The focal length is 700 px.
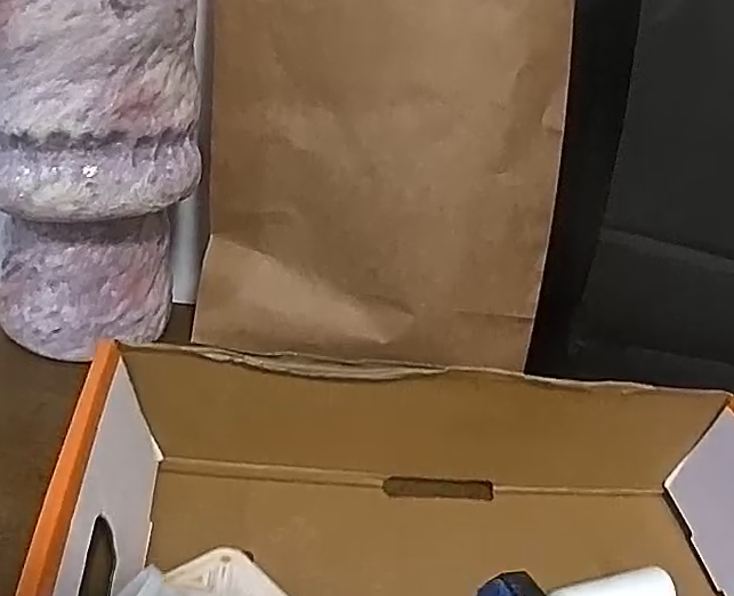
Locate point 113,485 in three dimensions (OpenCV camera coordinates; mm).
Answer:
(-91, 69, 238)

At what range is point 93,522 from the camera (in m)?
0.210

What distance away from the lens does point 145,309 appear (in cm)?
39.0

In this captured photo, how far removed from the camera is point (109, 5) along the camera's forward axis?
0.948 feet

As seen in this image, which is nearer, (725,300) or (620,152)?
(620,152)

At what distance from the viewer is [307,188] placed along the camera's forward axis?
0.395 metres

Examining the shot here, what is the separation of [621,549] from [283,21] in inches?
12.87

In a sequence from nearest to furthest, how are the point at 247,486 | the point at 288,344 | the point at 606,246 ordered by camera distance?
the point at 247,486, the point at 606,246, the point at 288,344

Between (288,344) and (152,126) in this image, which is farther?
(288,344)

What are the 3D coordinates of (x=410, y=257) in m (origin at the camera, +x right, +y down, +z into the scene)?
(0.025, -0.023, 0.400)

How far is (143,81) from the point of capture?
317 mm

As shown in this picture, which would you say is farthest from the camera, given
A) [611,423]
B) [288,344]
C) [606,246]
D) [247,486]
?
[288,344]

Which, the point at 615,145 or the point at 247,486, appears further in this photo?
the point at 615,145

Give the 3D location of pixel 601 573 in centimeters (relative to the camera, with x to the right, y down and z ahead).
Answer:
(11.9, 12.6, 30.9)

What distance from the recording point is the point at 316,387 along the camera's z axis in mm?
306

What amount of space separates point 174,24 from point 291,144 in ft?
0.320

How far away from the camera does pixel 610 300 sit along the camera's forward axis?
37.8 cm

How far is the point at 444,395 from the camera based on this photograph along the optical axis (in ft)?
1.042

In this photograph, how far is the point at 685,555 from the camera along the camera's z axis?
0.330 meters

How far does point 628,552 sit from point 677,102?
0.742 ft

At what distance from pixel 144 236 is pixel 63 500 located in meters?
0.210

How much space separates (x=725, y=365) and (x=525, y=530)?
0.180 meters

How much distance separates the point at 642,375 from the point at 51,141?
0.347 m
